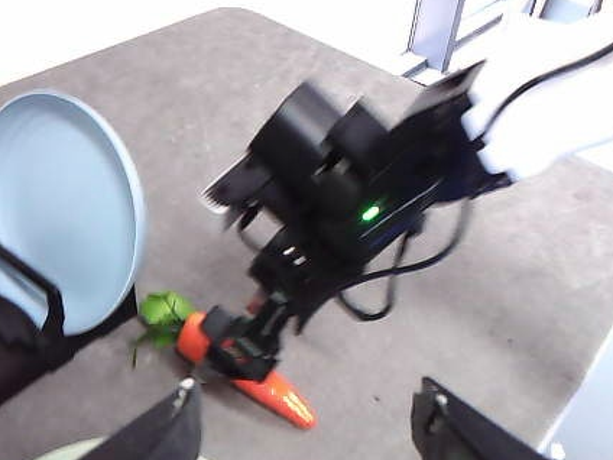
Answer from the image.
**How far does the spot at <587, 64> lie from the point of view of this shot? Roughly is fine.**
35 centimeters

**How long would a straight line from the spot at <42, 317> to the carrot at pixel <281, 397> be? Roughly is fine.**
21 centimeters

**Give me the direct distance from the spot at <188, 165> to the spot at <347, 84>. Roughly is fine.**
31 centimeters

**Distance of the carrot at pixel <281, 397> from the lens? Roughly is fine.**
53 centimeters

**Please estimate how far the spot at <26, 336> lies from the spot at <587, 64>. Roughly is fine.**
46 centimeters

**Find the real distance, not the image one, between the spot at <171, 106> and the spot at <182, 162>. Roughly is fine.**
13 centimeters

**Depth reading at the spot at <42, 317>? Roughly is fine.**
56 centimeters

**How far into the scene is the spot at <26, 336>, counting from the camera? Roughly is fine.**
55 centimeters

